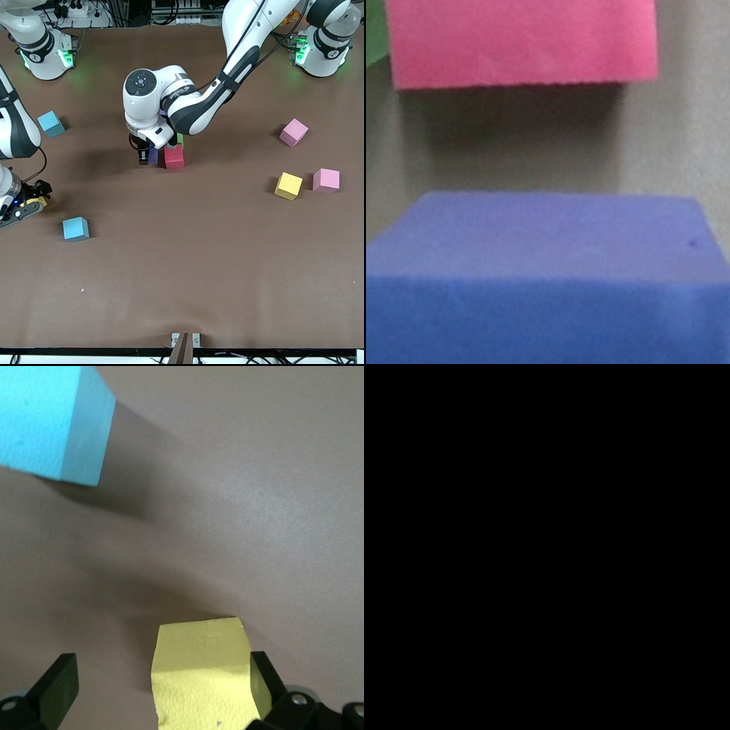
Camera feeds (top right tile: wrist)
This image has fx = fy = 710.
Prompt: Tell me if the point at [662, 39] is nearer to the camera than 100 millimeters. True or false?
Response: False

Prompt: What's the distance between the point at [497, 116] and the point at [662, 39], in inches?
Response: 2.2 inches

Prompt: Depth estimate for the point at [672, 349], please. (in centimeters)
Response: 10.1 centimeters

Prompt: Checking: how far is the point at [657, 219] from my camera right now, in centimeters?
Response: 13.6 centimeters

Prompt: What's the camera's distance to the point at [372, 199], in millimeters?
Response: 233 millimeters

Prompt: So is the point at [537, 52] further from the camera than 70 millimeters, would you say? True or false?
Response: True

